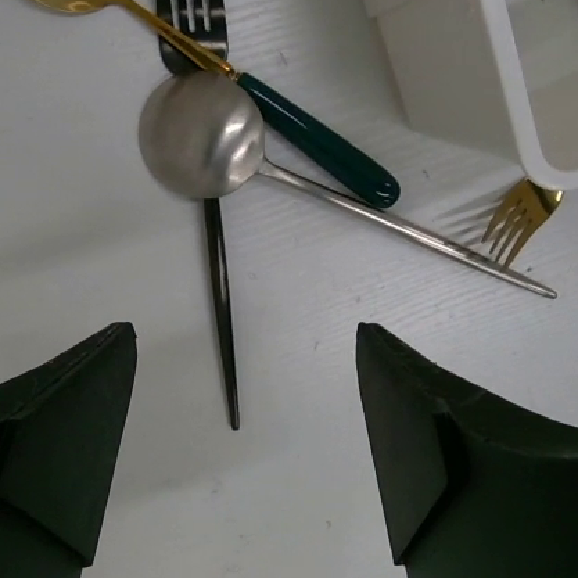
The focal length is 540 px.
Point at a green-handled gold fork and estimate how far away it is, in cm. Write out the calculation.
Location: (526, 208)
Opposite edges: (500, 202), (535, 230)
Size in the image = sqrt((535 - 500)^2 + (230 - 202)^2) = 45 px
True size: about 2.2 cm
Depth = focal length * true size / size in the image = 540 * 2.2 / 45 = 26.4 cm
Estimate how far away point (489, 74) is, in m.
0.15
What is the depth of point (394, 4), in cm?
19.1
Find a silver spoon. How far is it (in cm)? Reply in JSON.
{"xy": [201, 128], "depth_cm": 21.0}
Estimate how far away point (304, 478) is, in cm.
27.2
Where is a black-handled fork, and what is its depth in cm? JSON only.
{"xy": [208, 17], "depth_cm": 21.0}
